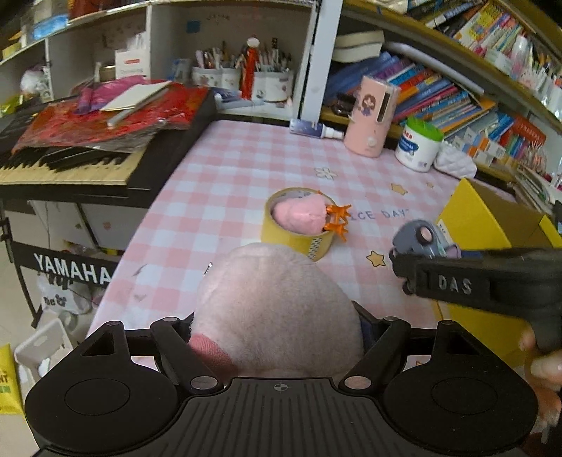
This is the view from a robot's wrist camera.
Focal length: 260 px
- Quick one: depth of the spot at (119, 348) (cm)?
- Roughly 6.8 cm from the viewpoint.
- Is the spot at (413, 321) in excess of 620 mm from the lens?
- No.
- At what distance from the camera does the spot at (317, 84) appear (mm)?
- That's 491 mm.
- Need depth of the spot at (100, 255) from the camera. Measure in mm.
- Depth: 1010 mm.
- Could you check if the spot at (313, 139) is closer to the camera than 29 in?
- Yes.
